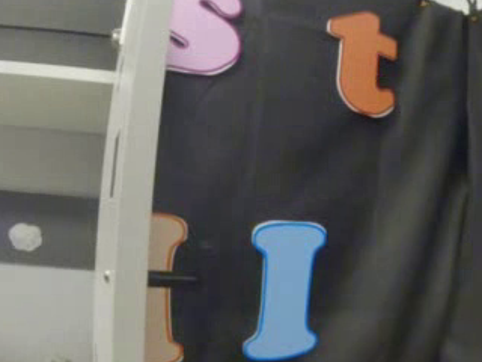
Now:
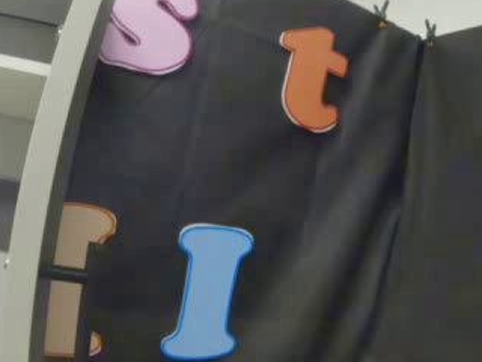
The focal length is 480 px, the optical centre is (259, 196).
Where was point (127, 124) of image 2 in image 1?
[186, 128]
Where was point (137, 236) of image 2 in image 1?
[210, 239]
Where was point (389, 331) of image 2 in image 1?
[467, 313]
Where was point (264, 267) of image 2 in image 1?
[339, 260]
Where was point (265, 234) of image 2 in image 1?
[338, 225]
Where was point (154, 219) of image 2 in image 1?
[224, 221]
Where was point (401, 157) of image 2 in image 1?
[461, 136]
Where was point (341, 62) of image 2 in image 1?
[390, 45]
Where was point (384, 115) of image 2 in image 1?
[440, 94]
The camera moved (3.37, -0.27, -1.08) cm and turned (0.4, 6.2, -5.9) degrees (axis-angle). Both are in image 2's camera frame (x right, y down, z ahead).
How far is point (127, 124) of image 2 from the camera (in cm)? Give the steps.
In image 1: (186, 128)
Lens distortion: too large to triangulate
Depth by eye ≈ 83.0 cm
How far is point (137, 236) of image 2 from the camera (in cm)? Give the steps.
In image 1: (210, 239)
Lens distortion: too large to triangulate
Depth by eye ≈ 84.0 cm
